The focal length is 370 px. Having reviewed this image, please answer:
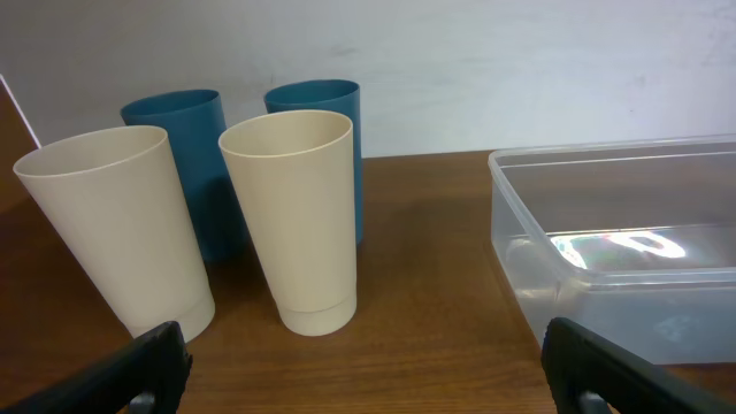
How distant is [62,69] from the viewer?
563mm

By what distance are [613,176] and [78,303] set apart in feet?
1.78

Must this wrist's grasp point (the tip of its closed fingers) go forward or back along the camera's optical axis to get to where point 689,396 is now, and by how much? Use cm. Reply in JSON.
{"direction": "back", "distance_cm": 3.7}

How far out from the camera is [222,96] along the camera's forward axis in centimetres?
58.1

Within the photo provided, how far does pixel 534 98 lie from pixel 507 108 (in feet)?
0.14

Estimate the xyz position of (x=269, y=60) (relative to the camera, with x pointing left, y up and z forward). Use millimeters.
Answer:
(149, 219, 552)

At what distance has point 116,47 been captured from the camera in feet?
1.79

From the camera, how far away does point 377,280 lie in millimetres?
365

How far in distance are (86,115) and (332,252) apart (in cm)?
57.4

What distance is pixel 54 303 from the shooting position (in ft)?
1.21

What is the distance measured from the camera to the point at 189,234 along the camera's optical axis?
28.9 cm

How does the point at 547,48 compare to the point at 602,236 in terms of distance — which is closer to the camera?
the point at 602,236

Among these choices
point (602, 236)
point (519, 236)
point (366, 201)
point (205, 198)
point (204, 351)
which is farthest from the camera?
point (366, 201)

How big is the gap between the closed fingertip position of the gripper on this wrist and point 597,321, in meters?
0.20

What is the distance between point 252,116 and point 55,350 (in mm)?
397

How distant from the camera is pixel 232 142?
0.26 metres

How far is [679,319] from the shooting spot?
0.749 ft

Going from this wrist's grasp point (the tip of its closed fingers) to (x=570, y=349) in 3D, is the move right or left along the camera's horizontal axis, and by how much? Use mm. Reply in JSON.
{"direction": "right", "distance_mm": 46}

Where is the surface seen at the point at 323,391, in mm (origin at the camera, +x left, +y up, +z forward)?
(33, -132, 267)

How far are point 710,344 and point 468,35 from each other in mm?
451

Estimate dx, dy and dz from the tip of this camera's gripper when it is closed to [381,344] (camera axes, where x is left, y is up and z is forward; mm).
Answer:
(-10, -76, 203)

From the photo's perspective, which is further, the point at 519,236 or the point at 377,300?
the point at 377,300

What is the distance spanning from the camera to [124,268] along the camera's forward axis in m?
0.26

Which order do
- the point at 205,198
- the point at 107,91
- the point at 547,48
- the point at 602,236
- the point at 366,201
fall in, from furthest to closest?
the point at 107,91 → the point at 547,48 → the point at 366,201 → the point at 602,236 → the point at 205,198

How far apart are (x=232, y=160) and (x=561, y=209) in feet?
1.06

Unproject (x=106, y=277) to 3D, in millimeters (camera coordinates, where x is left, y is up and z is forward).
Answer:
(186, -49, 261)

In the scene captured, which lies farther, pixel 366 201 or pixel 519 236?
pixel 366 201
